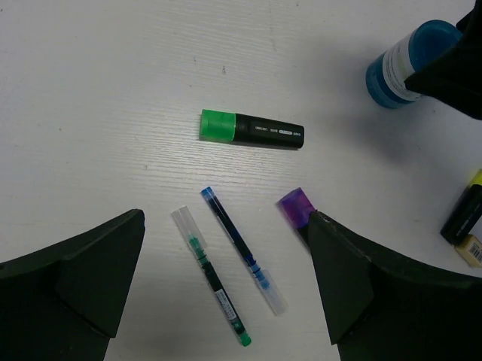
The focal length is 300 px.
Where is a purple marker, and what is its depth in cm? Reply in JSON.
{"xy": [295, 204], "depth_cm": 28.8}
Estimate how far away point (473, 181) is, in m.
0.35
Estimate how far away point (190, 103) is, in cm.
29.1
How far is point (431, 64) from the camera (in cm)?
24.1
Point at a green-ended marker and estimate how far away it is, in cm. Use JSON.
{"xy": [183, 218], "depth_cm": 27.4}
